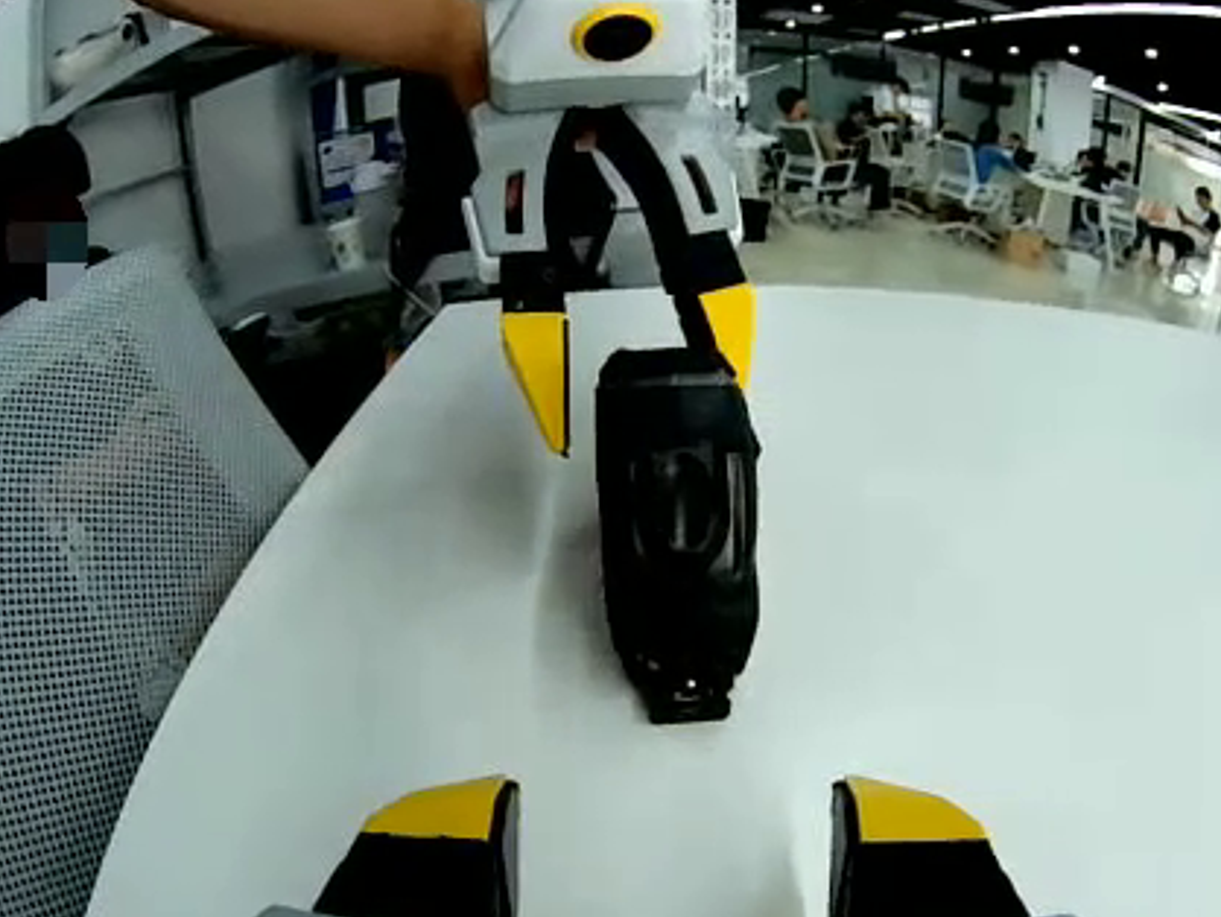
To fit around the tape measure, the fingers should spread 0.045 m.
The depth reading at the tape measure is 0.170 m.
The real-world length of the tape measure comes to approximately 0.114 m.
